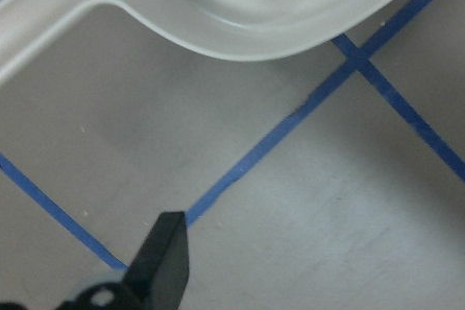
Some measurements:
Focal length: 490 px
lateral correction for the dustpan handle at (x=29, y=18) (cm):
left 16.3
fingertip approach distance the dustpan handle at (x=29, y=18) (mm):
122
